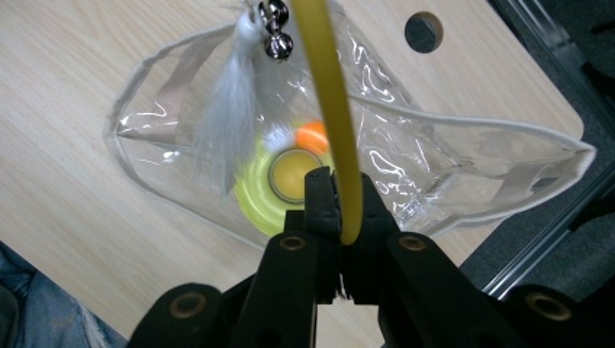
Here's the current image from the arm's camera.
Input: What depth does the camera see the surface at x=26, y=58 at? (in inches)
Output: The depth is 13.3 inches.
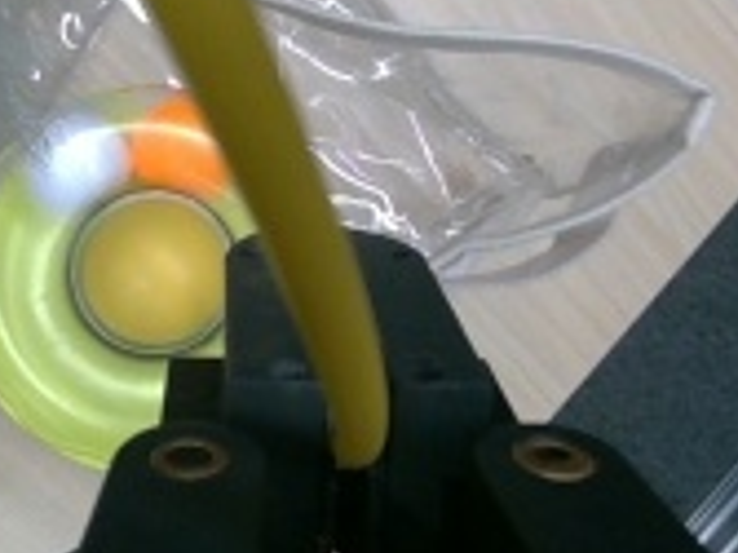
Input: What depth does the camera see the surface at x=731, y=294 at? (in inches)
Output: The depth is 53.2 inches.
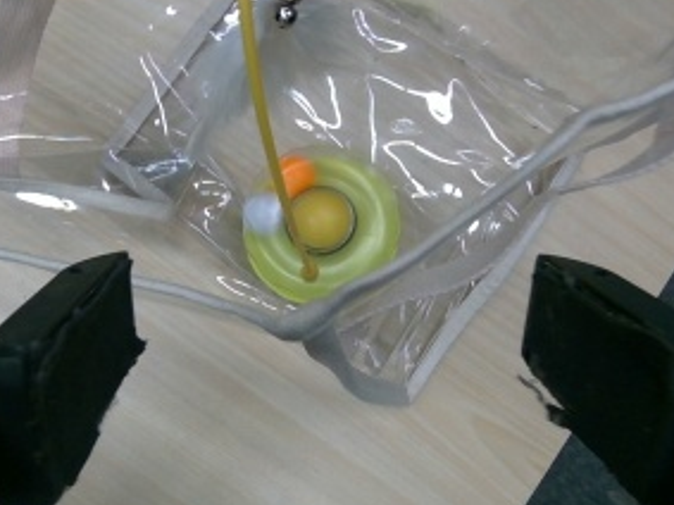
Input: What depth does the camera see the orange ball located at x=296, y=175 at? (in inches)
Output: The depth is 12.0 inches.
